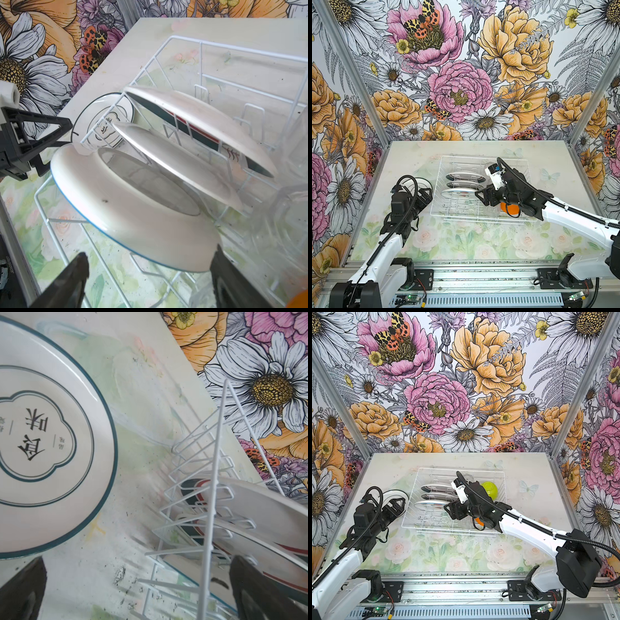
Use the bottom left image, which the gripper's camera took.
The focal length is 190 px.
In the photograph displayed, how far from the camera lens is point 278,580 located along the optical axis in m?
0.26

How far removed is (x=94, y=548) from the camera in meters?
0.18

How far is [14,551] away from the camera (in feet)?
0.39

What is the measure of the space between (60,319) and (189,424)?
0.904 feet

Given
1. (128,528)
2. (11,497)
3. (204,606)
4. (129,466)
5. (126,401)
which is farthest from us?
(126,401)

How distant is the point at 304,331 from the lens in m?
0.40

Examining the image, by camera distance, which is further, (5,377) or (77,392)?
(77,392)

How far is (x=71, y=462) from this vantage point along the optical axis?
0.590 ft

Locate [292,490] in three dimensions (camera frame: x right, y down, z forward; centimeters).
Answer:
(55.8, 9.1, 81.1)

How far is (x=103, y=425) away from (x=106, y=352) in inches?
4.68

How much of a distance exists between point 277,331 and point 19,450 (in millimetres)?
520

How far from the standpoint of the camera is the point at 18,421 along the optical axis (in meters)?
0.15

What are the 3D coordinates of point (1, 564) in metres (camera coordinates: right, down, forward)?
(-0.109, 0.066, 0.127)

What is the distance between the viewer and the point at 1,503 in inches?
5.16

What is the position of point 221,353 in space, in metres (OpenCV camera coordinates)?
(0.160, -0.254, 0.462)

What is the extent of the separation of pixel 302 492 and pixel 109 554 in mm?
881

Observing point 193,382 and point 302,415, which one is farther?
point 302,415

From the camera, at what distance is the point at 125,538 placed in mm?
217

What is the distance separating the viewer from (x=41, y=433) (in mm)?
164

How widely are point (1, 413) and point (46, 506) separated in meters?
0.08

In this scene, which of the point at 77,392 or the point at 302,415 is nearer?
the point at 77,392

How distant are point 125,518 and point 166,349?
1.115 ft

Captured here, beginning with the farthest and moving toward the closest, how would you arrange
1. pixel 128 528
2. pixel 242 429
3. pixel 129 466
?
pixel 242 429
pixel 129 466
pixel 128 528
